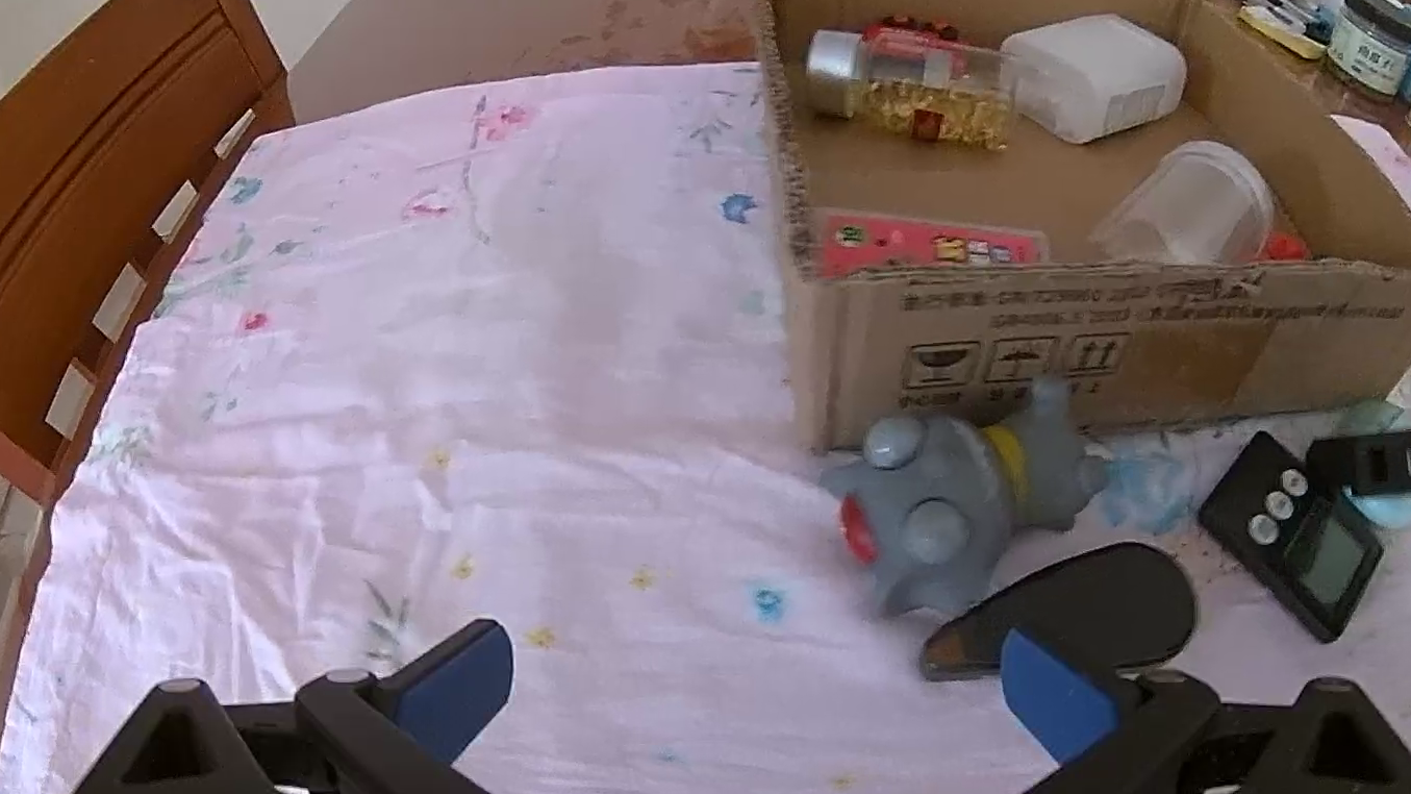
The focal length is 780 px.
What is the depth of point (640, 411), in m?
0.250
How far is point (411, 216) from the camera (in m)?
0.316
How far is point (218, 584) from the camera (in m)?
0.210
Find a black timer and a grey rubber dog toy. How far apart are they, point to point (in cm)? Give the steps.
Black timer: pixel (1295, 537), depth ≈ 21.3 cm
Grey rubber dog toy: pixel (936, 494), depth ≈ 19.4 cm
Difference across the image ≈ 13.5 cm
Depth difference = 21.3 - 19.4 = 1.9 cm
Straight-line distance = sqrt(difference across the image^2 + depth difference^2) = sqrt(13.5^2 + 1.9^2) = 13.6 cm
